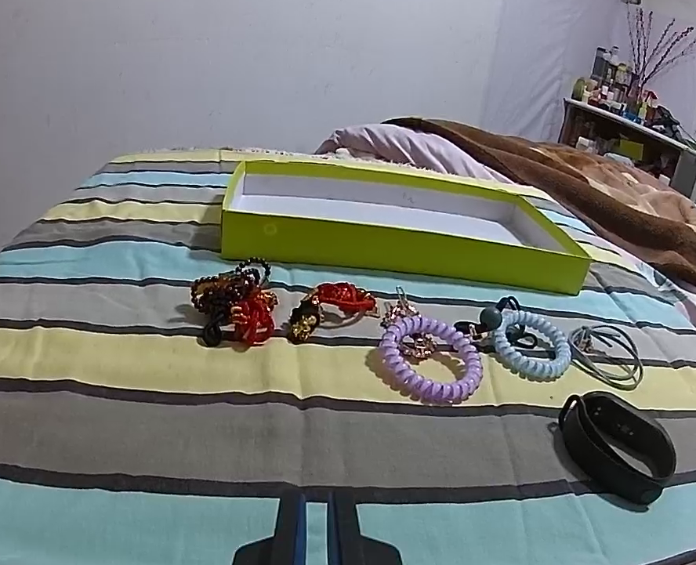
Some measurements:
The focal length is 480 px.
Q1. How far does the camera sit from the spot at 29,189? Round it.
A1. 114 cm

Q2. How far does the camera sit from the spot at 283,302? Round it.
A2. 28 cm

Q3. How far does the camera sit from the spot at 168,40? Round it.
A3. 119 cm

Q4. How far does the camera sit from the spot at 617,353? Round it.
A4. 29 cm

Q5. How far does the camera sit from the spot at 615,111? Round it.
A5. 227 cm

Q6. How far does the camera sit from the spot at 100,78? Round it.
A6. 113 cm

